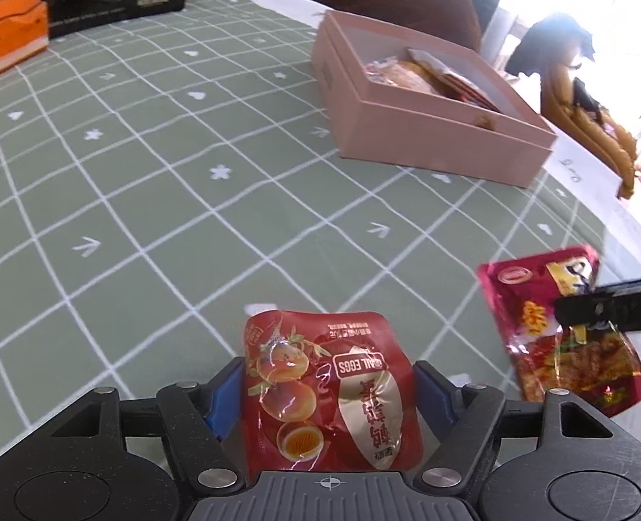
Input: How far does the camera sit from the quail-egg packet @ x=327, y=392?
Output: 0.127 metres
Input: How far does the camera sit from the surface at x=350, y=73?
Output: 0.267 metres
Input: How far does the camera sit from the surface at x=224, y=362?
Output: 0.162 metres
